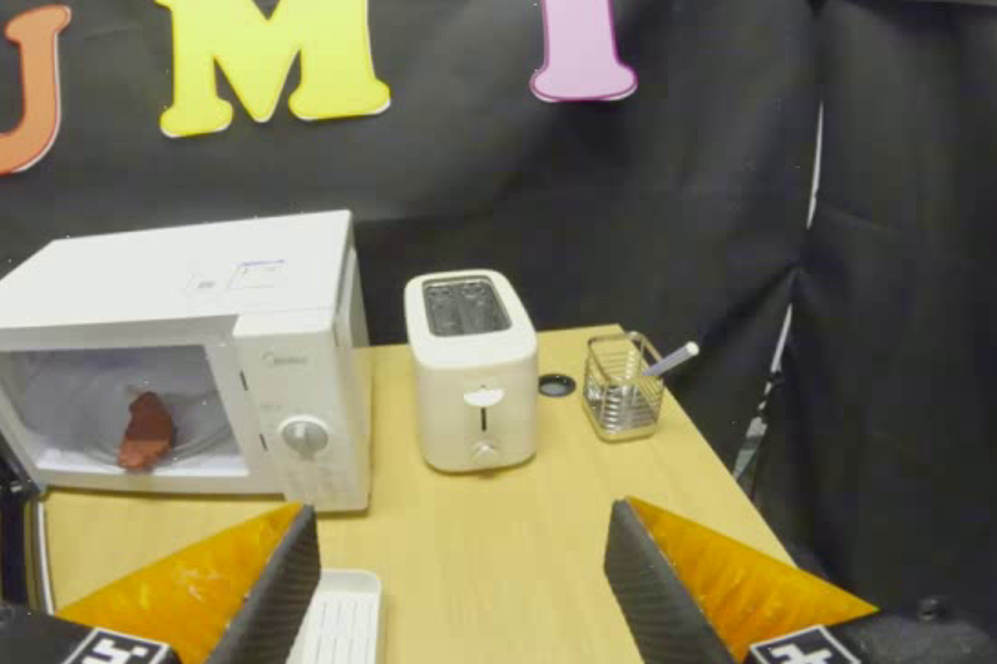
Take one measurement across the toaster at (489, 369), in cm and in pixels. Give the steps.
True size ≈ 12.2 cm
Edge pixels: (415, 377), (537, 364)
Apparent size = √((537 - 415)² + (377 - 364)²) = 123 px
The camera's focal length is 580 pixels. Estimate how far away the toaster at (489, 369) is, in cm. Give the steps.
Depth = focal length · true size / apparent size = 580 · 12.2 / 123 = 57.5 cm
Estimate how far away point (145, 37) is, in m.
0.763
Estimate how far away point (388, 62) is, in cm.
82.8
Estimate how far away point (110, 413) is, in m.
0.625
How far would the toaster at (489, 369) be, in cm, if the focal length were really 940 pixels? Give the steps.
Depth = focal length · true size / apparent size = 940 · 12.2 / 123 = 93.2 cm
